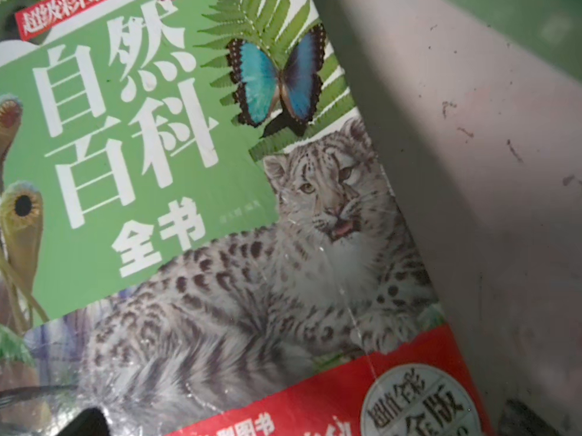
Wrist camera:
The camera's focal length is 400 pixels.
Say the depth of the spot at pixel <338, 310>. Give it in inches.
The spot at pixel <338, 310> sits about 5.3 in away.
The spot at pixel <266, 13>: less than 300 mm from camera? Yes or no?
Yes.
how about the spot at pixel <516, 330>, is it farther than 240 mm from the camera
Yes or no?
No.
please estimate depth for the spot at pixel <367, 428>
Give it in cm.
Estimated at 13.1 cm.
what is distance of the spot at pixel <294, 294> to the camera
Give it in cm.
Close to 13.8 cm.
